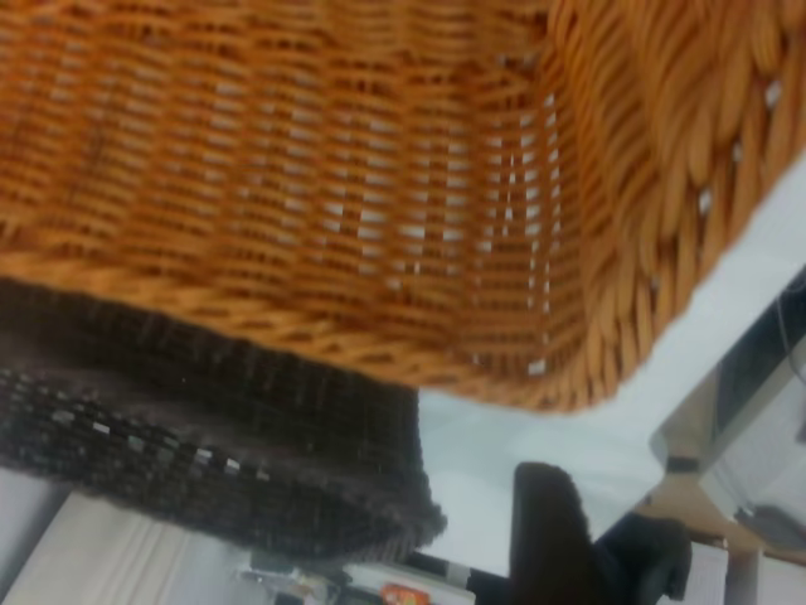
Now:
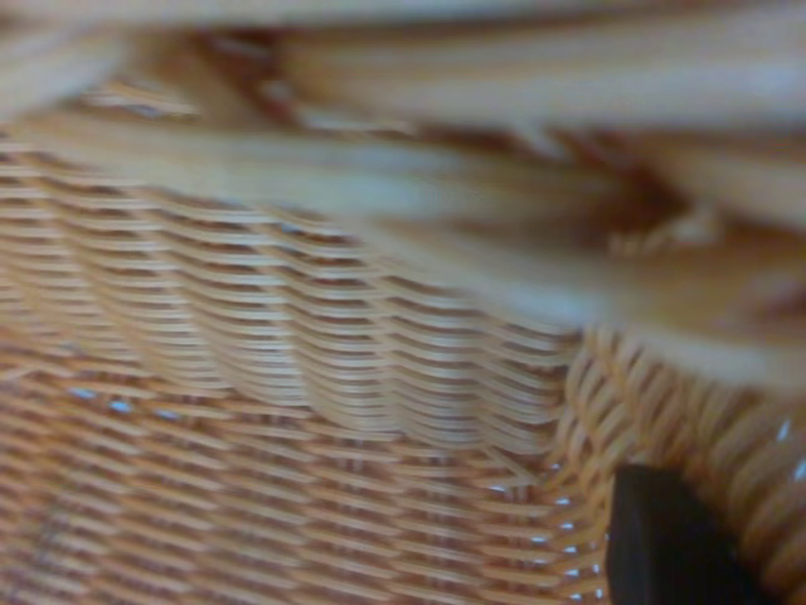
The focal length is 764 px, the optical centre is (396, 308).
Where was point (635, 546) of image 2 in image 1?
on the gripper
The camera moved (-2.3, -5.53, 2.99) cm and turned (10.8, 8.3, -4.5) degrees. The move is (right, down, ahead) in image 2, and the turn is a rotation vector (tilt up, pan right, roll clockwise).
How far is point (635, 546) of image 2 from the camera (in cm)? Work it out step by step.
Match in image 1: it moves with the camera, so can't triangulate
Estimated depth ≈ 10.5 cm
